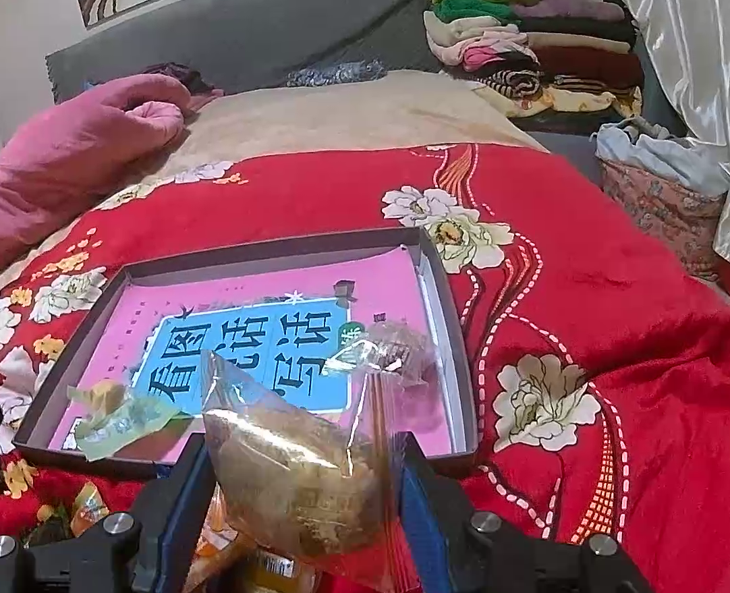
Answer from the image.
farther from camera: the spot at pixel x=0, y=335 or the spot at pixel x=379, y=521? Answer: the spot at pixel x=0, y=335
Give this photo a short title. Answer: Gripper holding a clear bag over a bed
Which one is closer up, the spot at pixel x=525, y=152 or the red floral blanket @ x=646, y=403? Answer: the red floral blanket @ x=646, y=403
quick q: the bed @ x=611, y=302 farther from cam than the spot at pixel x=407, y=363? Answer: yep
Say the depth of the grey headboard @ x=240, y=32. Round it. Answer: ~168 cm
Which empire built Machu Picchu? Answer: The Inca Empire
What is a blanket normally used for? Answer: It keeps a person warm, usually in bed.
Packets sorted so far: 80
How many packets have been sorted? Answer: 80 packets
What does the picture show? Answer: A gripper holds a clear plastic bag with a brown item inside, above a bed with a red floral blanket and a shallow tray lined with a pink and blue sheet.
